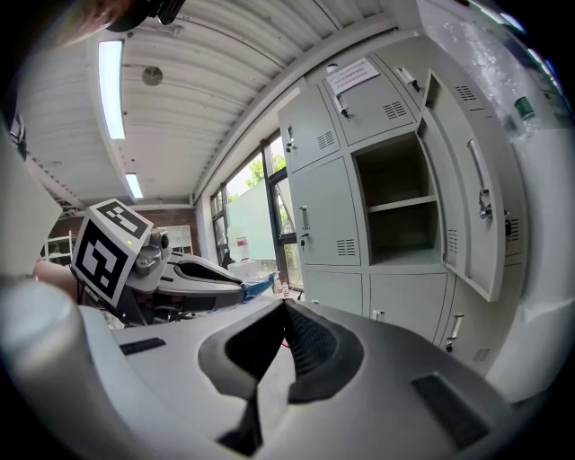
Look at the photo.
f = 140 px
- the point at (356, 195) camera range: 17.4 in.
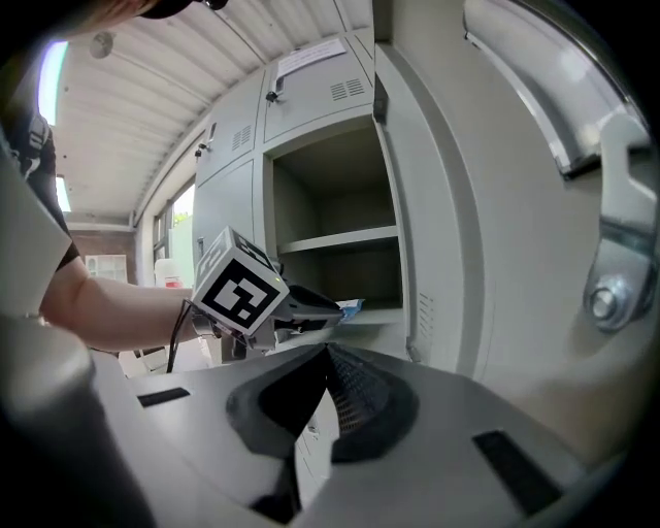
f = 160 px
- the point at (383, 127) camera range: 8.2 in.
